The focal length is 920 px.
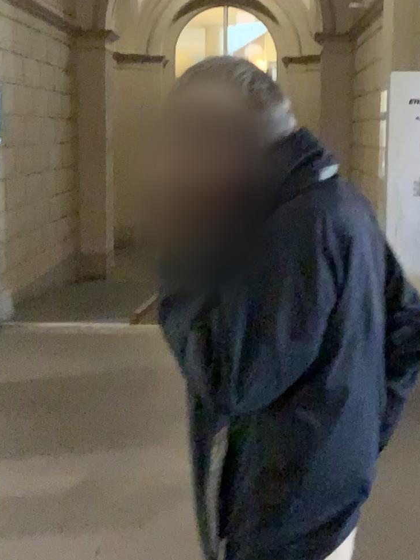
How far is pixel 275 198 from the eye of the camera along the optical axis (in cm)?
149

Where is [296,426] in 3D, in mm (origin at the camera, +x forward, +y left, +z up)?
(1454, -137, -230)

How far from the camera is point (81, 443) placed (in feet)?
14.8

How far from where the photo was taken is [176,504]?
3.80 metres

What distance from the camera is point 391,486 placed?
403 centimetres

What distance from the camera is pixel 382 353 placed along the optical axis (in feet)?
5.20

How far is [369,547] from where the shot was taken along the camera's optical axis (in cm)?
341

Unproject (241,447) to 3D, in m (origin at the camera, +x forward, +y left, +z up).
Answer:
(1.49, -0.05, -0.27)

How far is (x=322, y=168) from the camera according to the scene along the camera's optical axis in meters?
1.51

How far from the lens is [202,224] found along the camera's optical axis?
1.49 m

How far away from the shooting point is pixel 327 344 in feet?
4.67

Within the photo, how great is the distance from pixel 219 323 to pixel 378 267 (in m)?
0.30

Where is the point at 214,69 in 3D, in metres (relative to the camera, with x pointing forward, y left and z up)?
(1.49, -0.01, 0.35)
